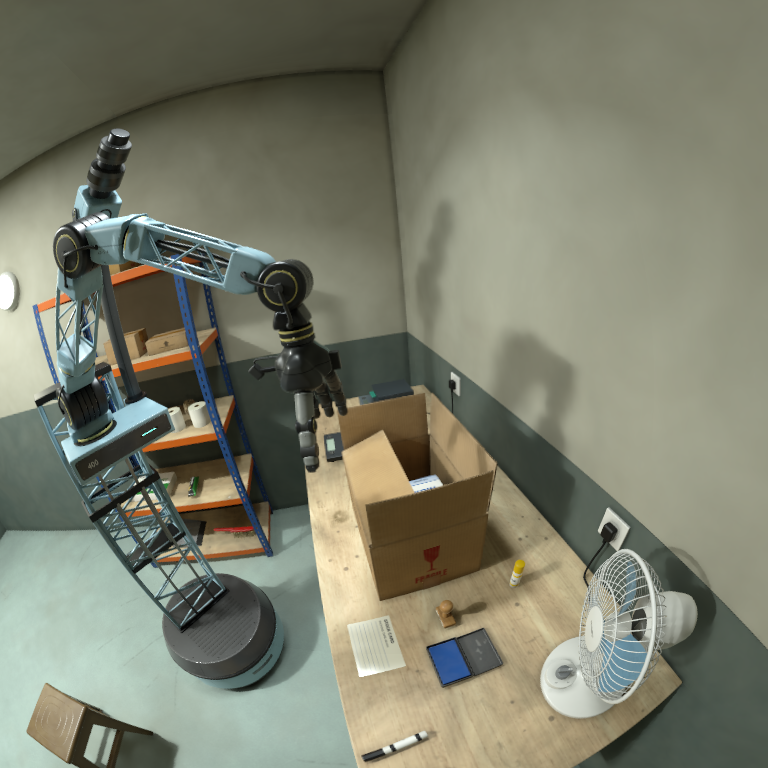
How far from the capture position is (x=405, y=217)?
1.685 m

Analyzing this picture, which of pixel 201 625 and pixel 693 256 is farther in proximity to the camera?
pixel 201 625

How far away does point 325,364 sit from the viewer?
0.564 m

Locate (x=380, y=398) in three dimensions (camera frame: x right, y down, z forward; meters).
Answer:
(-0.016, 0.066, 1.558)

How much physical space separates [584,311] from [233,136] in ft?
6.130

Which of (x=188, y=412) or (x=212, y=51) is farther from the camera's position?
(x=188, y=412)

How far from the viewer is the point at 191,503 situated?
5.419ft

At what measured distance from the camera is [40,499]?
5.777ft

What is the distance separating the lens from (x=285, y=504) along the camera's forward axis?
7.630ft

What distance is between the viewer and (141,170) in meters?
1.310

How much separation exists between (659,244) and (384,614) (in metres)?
0.984

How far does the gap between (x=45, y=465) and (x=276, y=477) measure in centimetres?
197.6

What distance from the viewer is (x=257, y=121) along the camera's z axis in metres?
1.394

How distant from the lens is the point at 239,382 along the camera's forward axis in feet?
6.309

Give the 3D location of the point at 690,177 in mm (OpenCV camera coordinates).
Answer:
(490, -330, 320)

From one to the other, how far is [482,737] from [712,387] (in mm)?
765

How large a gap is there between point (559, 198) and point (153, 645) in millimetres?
2601

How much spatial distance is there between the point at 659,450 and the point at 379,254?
5.562 feet

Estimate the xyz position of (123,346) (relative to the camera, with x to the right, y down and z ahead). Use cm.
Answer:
(-85.8, -12.3, 90.2)

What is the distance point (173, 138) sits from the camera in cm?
129.5

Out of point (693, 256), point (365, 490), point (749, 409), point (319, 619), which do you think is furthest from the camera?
point (319, 619)

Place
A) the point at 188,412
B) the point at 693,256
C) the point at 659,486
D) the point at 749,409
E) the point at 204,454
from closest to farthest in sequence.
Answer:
1. the point at 749,409
2. the point at 693,256
3. the point at 659,486
4. the point at 188,412
5. the point at 204,454

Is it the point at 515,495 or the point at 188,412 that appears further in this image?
the point at 188,412
